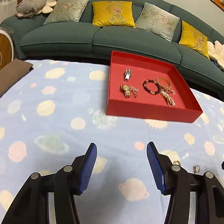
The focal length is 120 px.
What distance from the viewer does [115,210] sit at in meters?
0.136

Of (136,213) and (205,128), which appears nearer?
(136,213)

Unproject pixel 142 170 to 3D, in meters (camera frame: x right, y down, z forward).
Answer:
(0.052, 0.103, 0.185)

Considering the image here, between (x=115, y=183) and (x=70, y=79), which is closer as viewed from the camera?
(x=115, y=183)

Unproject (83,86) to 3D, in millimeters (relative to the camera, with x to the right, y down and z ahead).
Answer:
(-76, -67, 301)

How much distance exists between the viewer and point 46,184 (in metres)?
0.064

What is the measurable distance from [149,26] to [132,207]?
51.95 inches

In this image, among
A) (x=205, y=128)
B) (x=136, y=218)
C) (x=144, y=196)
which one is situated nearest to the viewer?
(x=136, y=218)

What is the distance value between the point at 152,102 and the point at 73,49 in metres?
0.782

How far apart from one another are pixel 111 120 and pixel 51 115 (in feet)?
0.420

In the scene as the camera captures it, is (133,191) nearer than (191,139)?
Yes

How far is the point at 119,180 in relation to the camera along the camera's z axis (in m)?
0.170

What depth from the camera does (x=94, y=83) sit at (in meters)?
0.312

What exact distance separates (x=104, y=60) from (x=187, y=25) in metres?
1.091

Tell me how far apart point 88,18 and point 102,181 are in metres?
1.354

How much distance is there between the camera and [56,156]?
0.588ft

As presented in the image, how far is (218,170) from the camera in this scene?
7.29 inches

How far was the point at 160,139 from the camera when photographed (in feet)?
0.759

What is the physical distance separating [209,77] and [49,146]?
124.2 centimetres

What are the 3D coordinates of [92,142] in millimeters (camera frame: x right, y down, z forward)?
(-36, 54, 209)

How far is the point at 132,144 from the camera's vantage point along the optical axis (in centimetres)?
21.7

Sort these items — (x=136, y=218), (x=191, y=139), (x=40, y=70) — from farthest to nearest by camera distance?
(x=40, y=70)
(x=191, y=139)
(x=136, y=218)

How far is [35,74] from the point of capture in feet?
1.023
